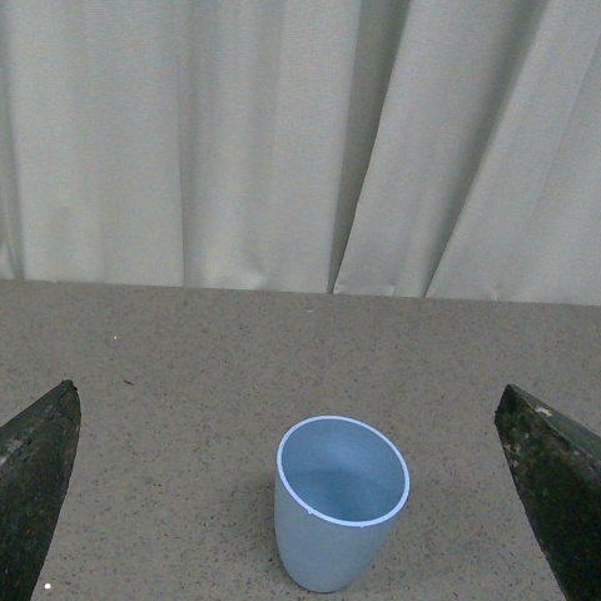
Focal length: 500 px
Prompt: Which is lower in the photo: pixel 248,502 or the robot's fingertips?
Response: Pixel 248,502.

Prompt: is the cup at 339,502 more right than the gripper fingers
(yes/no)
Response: Yes

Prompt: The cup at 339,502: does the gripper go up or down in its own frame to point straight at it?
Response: Down.

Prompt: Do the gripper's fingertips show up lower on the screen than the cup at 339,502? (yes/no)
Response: No.

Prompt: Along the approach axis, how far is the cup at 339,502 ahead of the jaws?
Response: About 6.3 inches.

